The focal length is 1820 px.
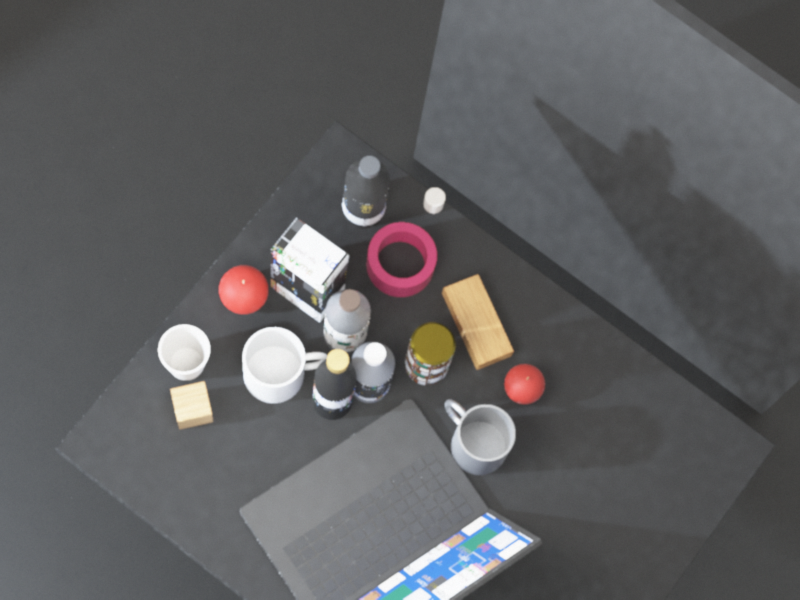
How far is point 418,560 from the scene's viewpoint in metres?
2.65

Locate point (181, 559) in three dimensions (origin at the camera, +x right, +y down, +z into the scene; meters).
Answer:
(-0.413, 0.490, 3.444)

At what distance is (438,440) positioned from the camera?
2.72m

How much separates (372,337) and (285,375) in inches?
5.73

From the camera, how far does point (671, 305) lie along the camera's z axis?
3.46 meters

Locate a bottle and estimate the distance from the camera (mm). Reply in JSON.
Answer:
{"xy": [365, 192], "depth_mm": 2697}

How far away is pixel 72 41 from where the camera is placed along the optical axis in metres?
3.74

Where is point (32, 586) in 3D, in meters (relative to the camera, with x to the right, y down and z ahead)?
(-0.687, 0.536, 3.411)

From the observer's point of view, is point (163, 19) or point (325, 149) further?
point (163, 19)

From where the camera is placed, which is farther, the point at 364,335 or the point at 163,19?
the point at 163,19

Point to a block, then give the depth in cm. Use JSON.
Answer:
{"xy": [191, 405], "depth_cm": 267.3}

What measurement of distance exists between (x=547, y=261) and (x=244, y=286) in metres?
1.09

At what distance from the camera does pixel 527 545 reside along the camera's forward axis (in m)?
2.52

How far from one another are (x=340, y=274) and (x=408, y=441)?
0.893 ft

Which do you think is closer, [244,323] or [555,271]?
[244,323]

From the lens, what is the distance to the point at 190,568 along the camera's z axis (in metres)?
3.44

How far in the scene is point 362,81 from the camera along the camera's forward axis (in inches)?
148.08

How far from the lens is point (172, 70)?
3.74 meters

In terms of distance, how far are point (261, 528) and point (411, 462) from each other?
0.795ft
